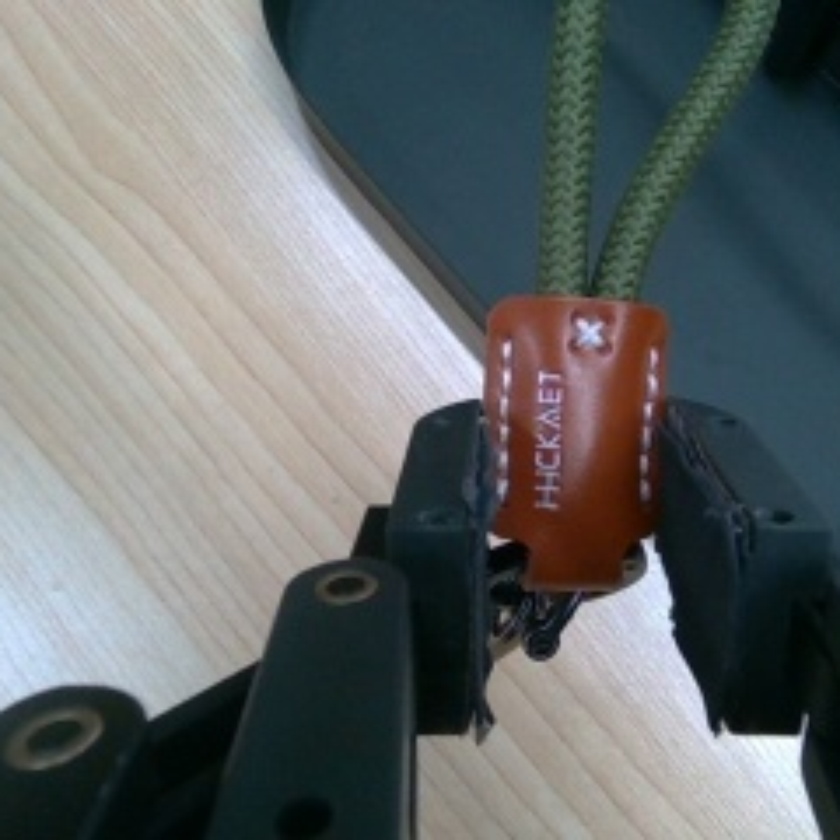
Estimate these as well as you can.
The brown leather tag: how long?
A: 1.9 cm
B: 3.3 cm

B: 3.3 cm

Is the brown leather tag's width bigger than 4 cm?
A: Yes
B: No

B: No

Estimate depth: the brown leather tag.
A: 15.5 cm
B: 2.5 cm
C: 8.4 cm
D: 4.6 cm

C: 8.4 cm

